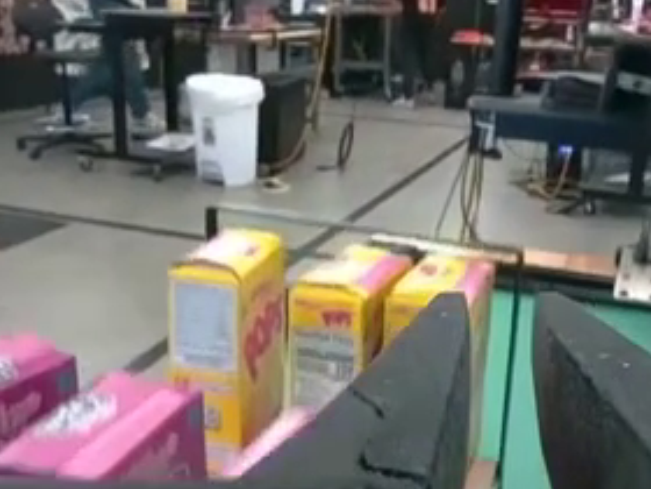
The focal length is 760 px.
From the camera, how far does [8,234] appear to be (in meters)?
3.677

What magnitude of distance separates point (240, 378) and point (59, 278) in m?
2.949

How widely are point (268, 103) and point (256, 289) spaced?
428.8 cm

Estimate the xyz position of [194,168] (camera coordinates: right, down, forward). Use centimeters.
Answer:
(-80.2, -47.9, 484.2)

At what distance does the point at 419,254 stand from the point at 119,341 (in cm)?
236.8

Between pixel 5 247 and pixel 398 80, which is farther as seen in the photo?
pixel 398 80

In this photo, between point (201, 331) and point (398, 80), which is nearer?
point (201, 331)

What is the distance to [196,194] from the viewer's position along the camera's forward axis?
4.352 metres

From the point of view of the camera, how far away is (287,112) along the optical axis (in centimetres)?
474.3

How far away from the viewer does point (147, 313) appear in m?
2.878

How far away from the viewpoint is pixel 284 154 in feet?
15.667

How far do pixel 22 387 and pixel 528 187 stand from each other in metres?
4.261

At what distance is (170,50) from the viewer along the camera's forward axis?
191.66 inches

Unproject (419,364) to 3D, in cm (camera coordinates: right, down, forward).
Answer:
(1.0, 1.3, 8.1)

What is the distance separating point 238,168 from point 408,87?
1.983m

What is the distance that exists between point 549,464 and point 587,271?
0.792 metres

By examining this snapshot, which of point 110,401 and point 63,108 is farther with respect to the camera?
point 63,108

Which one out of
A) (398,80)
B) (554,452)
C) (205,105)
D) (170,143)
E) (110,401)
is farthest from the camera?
(398,80)

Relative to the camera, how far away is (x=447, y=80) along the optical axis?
5851mm

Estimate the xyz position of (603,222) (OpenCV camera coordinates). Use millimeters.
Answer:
(1450, -112, 3782)

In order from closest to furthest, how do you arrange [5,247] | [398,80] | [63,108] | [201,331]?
[201,331] → [5,247] → [63,108] → [398,80]

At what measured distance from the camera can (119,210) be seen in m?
4.048

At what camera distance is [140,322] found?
2.812 meters
